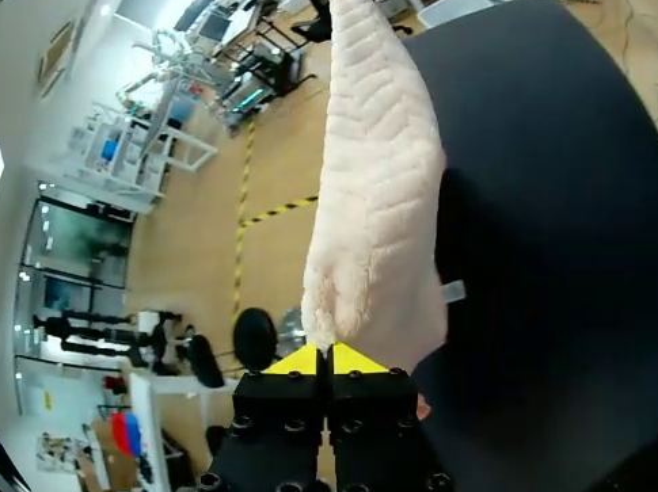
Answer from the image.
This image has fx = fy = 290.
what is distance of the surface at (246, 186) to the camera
Estimated at 2.01 m.
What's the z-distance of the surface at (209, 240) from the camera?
The camera is 2.14 m from the surface at (209, 240).
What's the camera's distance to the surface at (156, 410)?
Estimated at 1.03 m.
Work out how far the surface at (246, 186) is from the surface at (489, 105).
It comes to 1.83 m.
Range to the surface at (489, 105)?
That's 0.42 m.
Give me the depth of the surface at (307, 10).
Depth: 2.13 m.
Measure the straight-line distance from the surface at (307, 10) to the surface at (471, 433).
Looks like 3.20 m.
